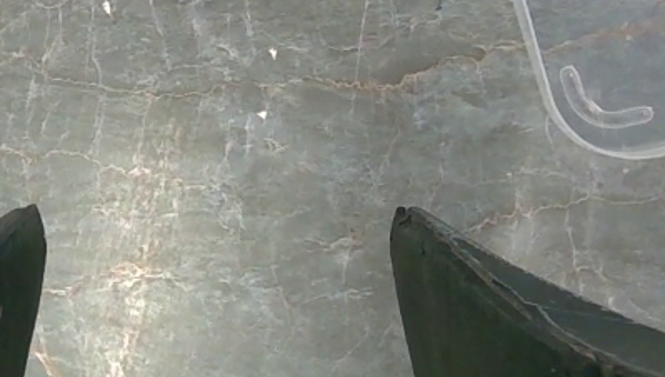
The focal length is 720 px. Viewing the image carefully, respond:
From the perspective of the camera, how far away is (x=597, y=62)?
0.866ft

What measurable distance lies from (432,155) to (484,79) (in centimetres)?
3.3

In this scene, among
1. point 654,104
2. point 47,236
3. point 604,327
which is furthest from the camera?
point 47,236

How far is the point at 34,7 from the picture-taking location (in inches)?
11.25

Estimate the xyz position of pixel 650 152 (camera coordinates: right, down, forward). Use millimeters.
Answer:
(106, -13, 261)

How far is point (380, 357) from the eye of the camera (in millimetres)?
272

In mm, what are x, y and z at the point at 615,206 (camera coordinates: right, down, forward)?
(95, 5, 264)

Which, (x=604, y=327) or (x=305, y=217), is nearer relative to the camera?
(x=604, y=327)

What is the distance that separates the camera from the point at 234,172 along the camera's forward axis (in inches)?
10.92

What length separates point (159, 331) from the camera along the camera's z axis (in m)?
0.281

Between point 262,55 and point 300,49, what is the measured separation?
0.015m

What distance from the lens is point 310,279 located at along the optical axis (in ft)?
0.901

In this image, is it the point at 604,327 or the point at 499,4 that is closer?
the point at 604,327

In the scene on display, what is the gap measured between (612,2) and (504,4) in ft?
0.117

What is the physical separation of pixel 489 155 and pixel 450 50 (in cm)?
4.0

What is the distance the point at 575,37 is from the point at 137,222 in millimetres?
176

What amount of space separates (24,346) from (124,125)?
0.540ft

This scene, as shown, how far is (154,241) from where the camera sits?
0.921 feet

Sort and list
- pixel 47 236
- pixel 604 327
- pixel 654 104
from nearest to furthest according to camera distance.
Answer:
pixel 604 327, pixel 654 104, pixel 47 236

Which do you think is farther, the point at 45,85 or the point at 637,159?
the point at 45,85

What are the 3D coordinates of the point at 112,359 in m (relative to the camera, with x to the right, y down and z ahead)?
(-0.088, 0.068, 0.283)

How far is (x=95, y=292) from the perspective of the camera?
11.15 inches

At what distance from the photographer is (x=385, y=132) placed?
0.272 meters
